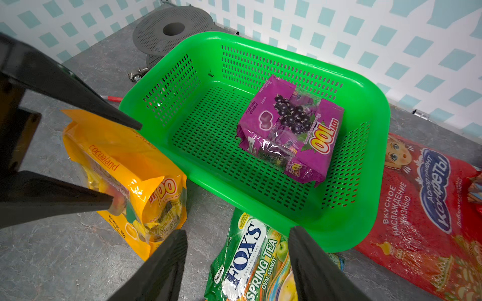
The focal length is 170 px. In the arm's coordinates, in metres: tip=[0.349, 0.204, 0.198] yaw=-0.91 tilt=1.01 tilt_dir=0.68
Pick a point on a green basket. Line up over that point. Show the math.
Green basket: at (381, 109)
Going straight down, the gripper lands at: (240, 250)
Offset right in the picture ≈ 0.208 m
Offset up in the picture ≈ 0.169 m
Picture right, in the arm's axes = (cos(yaw), sin(yaw)) = (cos(-0.91), sin(-0.91)) = (0.614, -0.790)
Picture up, in the arm's axes = (-sin(yaw), cos(yaw)) = (0.790, 0.614)
Move = offset right · picture right + offset up · picture up = 0.208 · (0.614, -0.790) + 0.169 · (0.790, 0.614) = (0.261, -0.061) m
New position = tip + move = (0.349, 0.204) + (0.261, -0.061) = (0.610, 0.143) m
Length of the move = √(0.261² + (-0.061)²) = 0.268 m
Lined up to begin with (within 0.02 m)? 0.268 ≥ 0.02, so no
